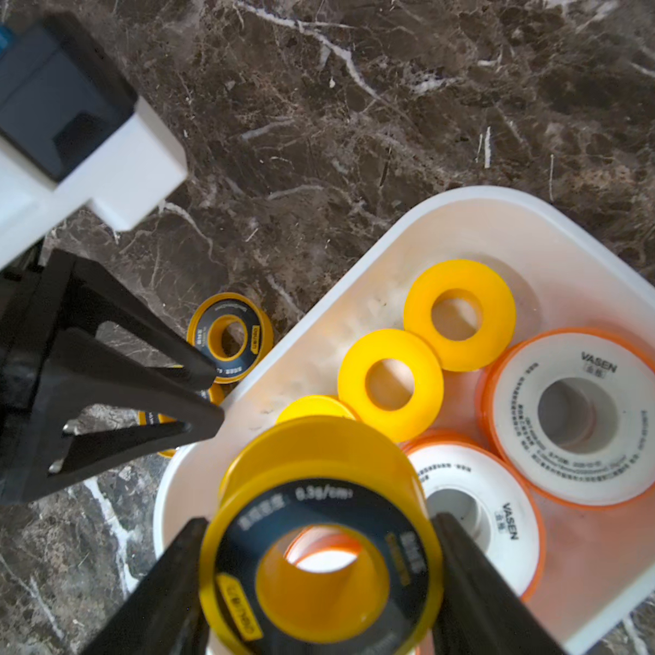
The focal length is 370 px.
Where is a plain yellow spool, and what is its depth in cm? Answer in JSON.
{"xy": [465, 280], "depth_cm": 20.3}
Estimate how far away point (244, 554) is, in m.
0.078
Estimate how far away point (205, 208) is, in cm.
27.9
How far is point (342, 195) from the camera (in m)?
0.254
